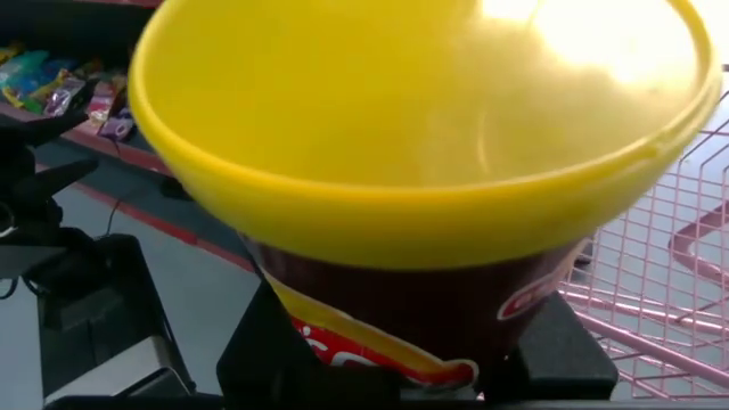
* **more distant: the surface at x=95, y=104 or the surface at x=162, y=204:** The surface at x=162, y=204.
* **deeper object, the surface at x=119, y=196 vs the surface at x=79, y=89:** The surface at x=119, y=196.
* **d(the surface at x=172, y=231, the surface at x=79, y=89):** 0.51 m.
* **the surface at x=113, y=171 depth value:** 1.50 m.
